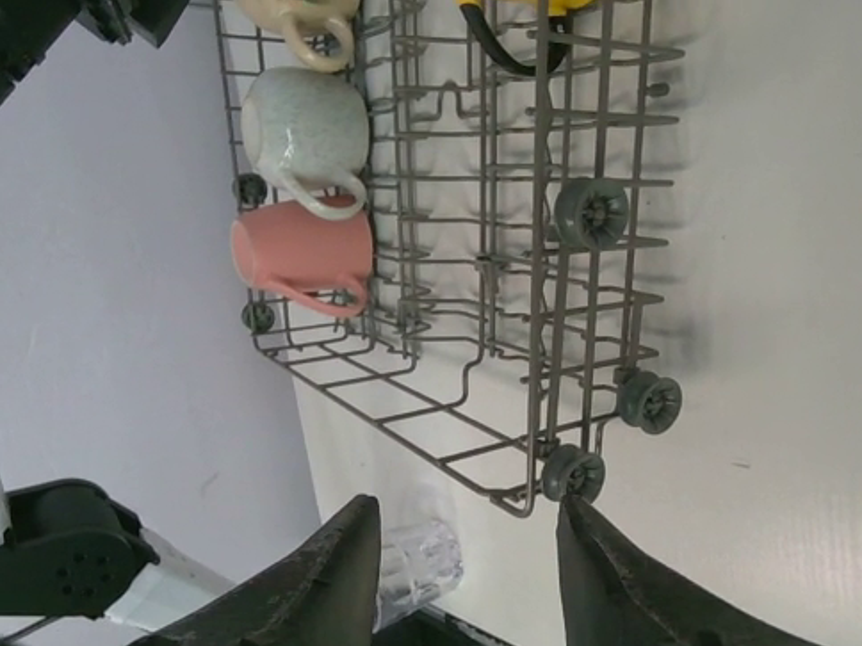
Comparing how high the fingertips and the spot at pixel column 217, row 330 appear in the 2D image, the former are lower.
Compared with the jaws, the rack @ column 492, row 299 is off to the right.
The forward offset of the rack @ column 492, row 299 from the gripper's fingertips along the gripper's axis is 29 centimeters.
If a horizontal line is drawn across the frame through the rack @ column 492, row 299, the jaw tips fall below it.
